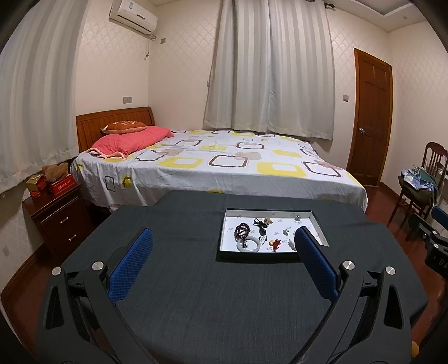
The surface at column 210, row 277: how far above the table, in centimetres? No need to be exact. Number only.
0
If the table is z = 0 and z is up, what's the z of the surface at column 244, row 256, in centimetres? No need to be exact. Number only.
2
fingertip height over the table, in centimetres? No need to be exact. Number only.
28
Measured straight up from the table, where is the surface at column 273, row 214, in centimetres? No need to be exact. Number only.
2
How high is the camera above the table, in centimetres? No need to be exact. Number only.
37
